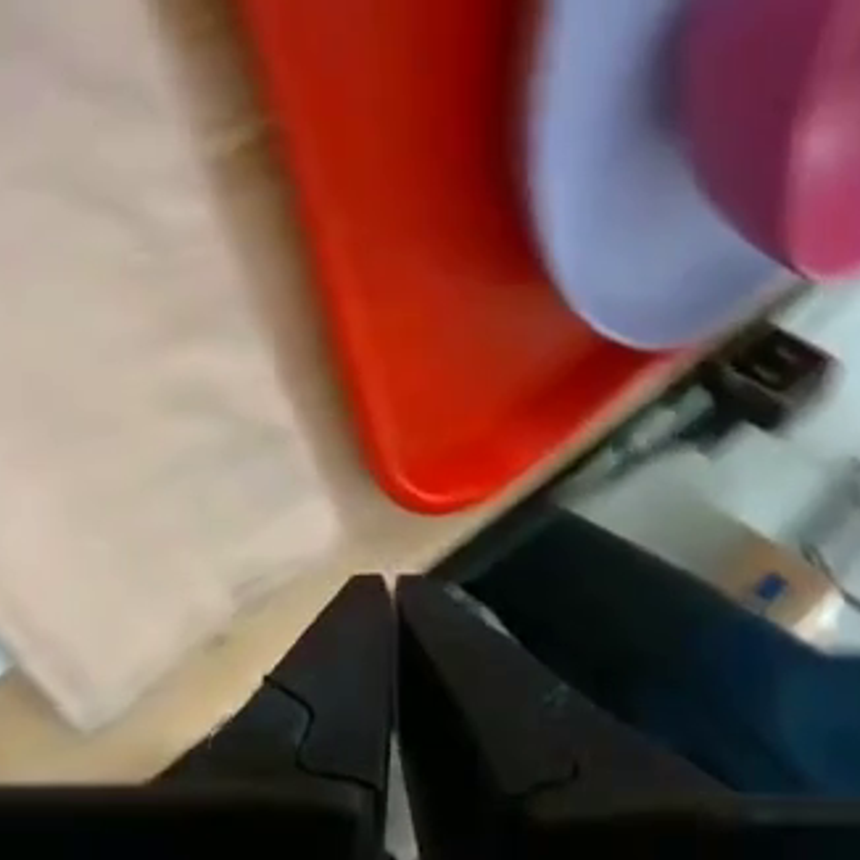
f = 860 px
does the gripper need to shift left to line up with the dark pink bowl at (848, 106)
nope
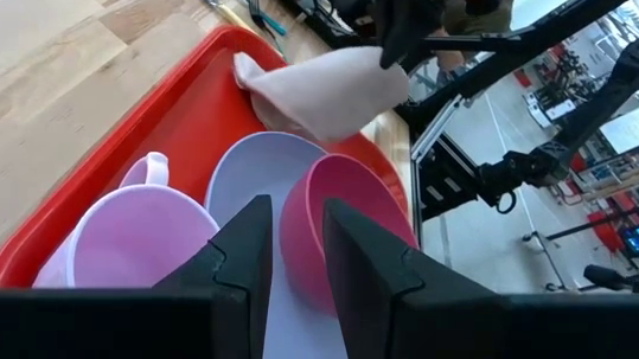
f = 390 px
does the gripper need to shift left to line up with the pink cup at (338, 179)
nope
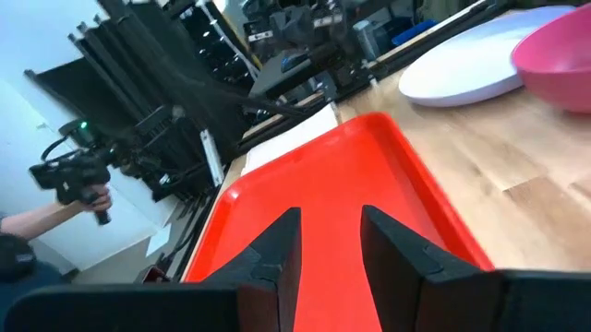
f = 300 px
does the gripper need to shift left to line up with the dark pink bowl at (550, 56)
nope
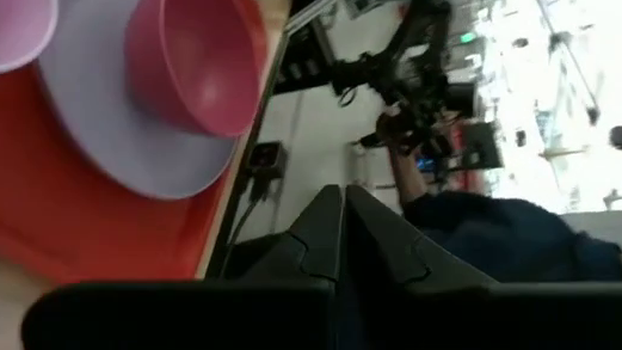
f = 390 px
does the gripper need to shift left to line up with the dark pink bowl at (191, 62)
yep
